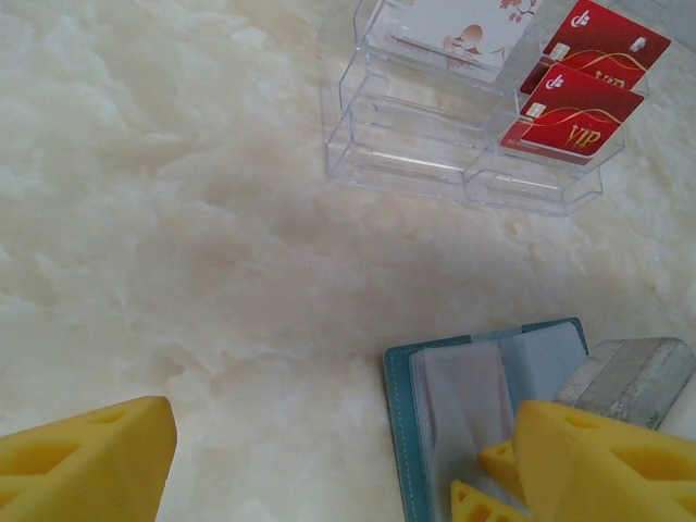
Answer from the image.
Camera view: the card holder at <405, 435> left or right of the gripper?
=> Right.
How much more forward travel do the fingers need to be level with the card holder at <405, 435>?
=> 8.0 centimeters.
